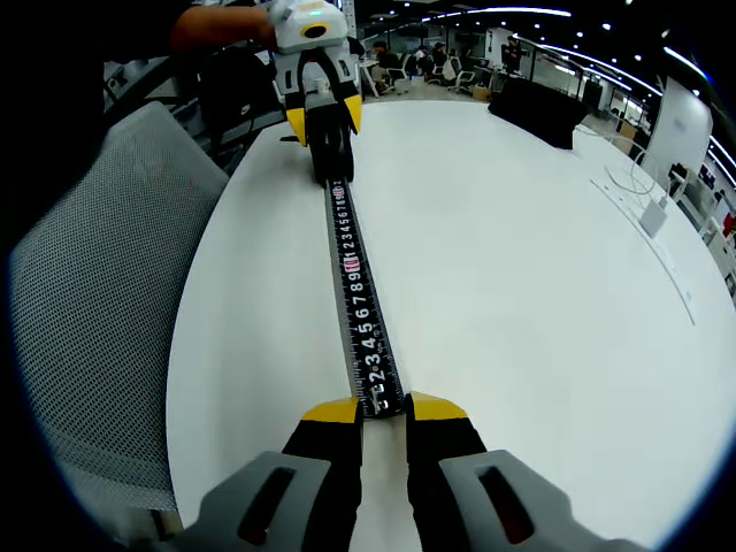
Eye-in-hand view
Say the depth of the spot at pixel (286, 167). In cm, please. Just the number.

30.4

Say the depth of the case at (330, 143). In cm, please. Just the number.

21.5

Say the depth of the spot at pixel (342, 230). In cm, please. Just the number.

19.2

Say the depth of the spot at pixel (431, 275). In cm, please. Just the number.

17.5

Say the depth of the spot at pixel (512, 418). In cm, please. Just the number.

11.1

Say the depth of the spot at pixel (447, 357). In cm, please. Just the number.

13.8

